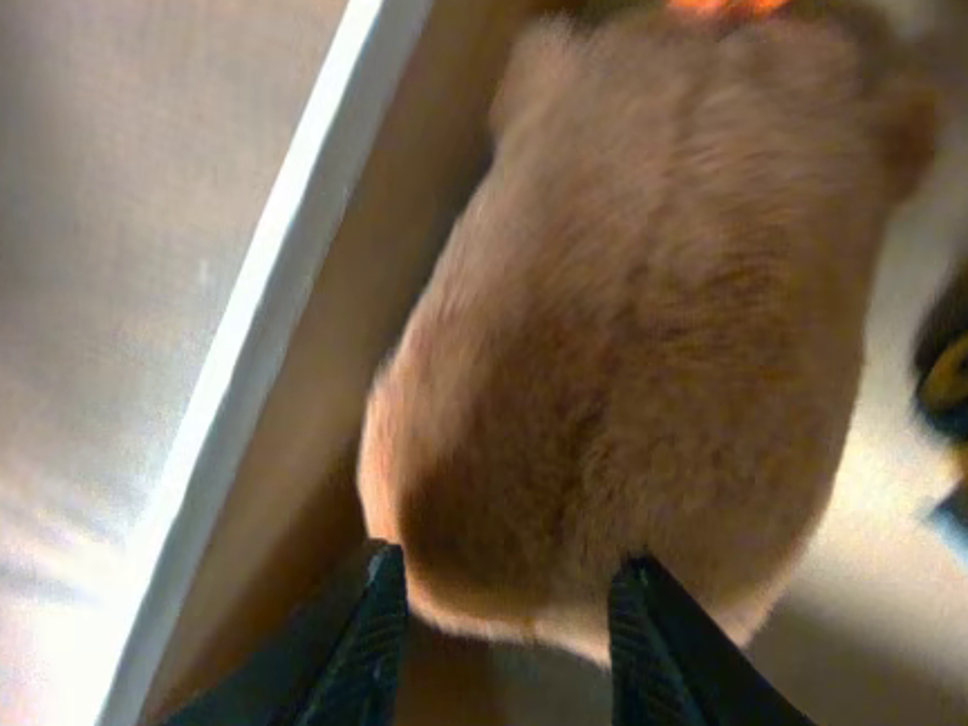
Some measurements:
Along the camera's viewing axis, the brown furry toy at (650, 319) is 10.5 centimetres out.
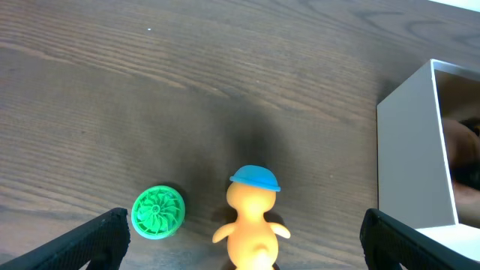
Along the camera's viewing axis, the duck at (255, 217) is 24.0 centimetres out.
